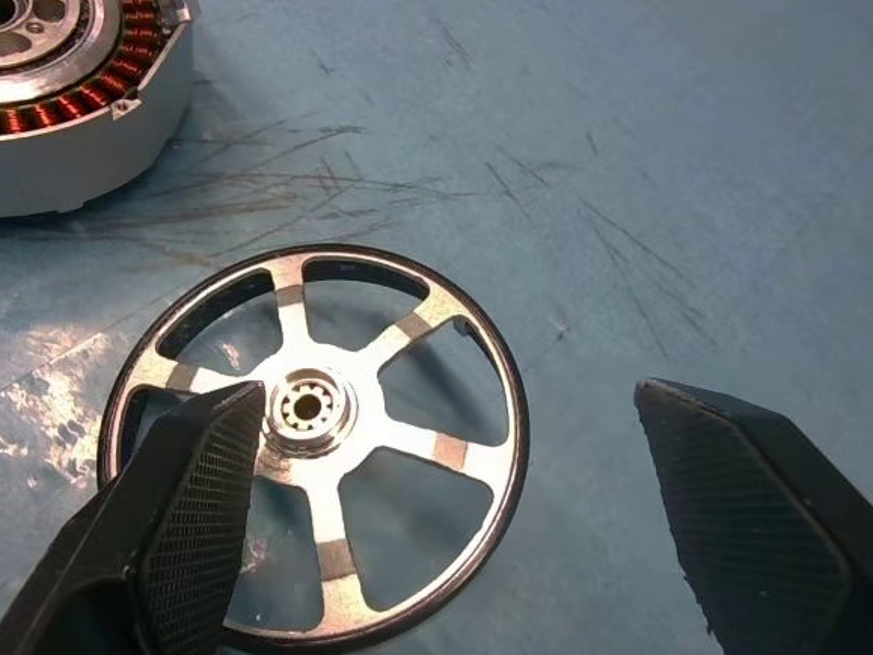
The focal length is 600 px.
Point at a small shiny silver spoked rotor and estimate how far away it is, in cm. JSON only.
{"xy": [327, 418], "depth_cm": 11.5}
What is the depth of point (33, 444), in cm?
12.6
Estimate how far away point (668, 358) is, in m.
0.18
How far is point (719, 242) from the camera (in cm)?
21.1
